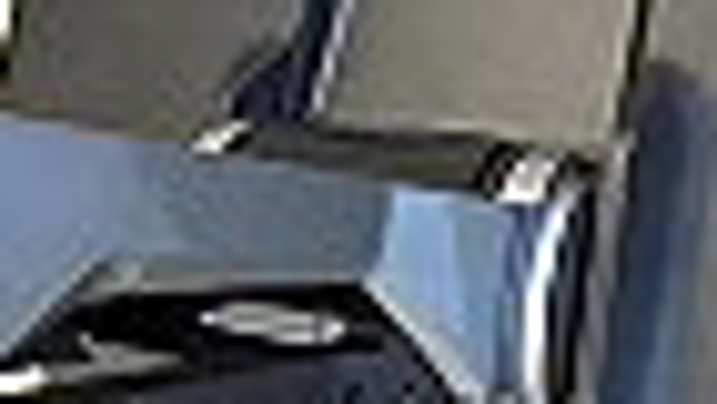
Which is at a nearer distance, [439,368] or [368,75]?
[439,368]

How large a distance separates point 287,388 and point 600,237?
0.531 feet

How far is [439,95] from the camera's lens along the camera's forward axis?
0.49 m

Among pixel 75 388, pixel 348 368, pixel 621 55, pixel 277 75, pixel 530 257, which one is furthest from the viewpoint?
pixel 277 75

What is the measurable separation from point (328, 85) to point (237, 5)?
70 mm

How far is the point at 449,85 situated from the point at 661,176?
0.475 ft

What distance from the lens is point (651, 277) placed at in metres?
0.38

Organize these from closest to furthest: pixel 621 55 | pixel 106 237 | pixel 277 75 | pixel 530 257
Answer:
1. pixel 106 237
2. pixel 530 257
3. pixel 621 55
4. pixel 277 75

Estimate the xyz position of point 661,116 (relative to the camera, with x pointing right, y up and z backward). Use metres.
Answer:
(0.134, 0.038, -0.393)

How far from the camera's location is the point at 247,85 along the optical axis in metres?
0.51

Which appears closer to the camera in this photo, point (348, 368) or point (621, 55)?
point (348, 368)

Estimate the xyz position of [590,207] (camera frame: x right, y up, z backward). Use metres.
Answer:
(0.094, -0.002, -0.362)

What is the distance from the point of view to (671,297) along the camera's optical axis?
37.9cm

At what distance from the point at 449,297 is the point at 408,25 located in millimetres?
250

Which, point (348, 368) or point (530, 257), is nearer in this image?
point (348, 368)

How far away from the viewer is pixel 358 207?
0.844 feet

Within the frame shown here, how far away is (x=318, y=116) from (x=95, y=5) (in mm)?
168

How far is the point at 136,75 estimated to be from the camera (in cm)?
55.8

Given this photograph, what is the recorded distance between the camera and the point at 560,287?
0.34 meters

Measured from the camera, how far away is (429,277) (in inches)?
11.59

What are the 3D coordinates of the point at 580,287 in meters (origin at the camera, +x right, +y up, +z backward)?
(0.090, -0.035, -0.364)

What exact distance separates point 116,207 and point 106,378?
0.06 meters

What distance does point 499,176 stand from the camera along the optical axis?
0.34 metres
